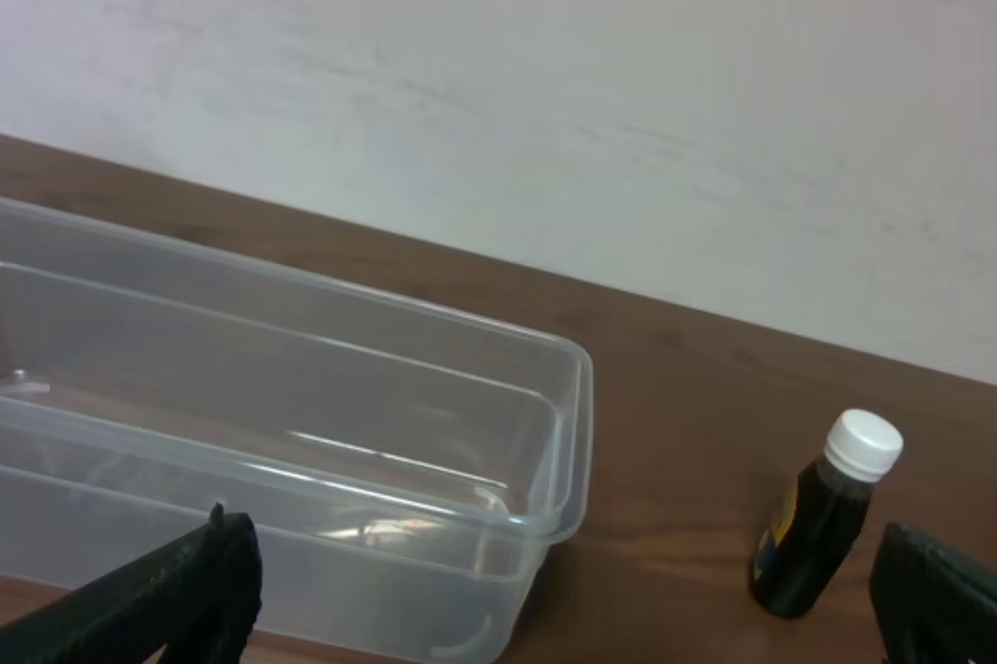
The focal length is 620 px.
How far would the fingers have to move in a straight line to touch the white cap? Give it in cm.
22.8 centimeters in a straight line.
How far would the fingers have to move in a straight line to touch the dark bottle? Give it in cm.
24.0 centimeters in a straight line.
